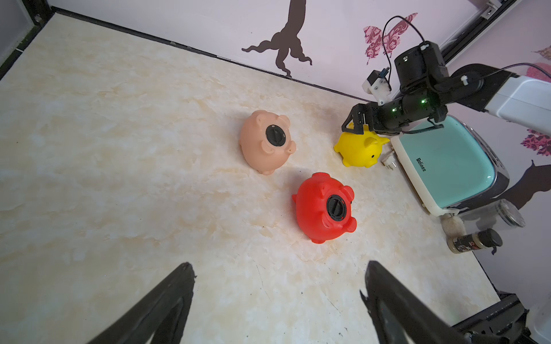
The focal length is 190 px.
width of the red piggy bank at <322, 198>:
4 inches
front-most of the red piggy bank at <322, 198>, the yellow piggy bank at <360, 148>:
The red piggy bank
